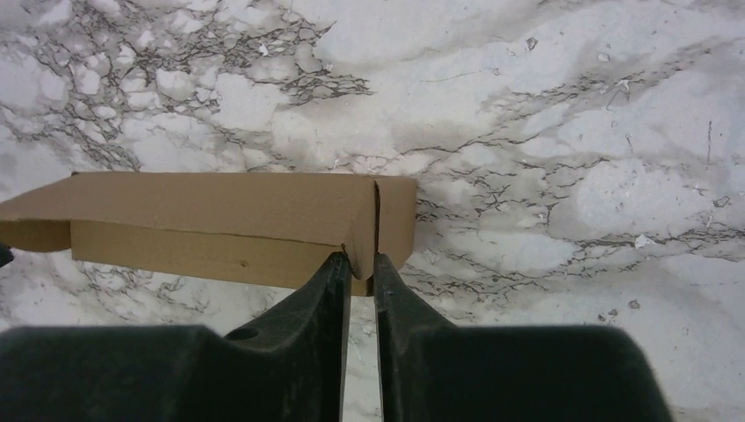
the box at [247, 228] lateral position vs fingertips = Left by 44 mm.
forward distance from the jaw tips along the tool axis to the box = 9 mm.
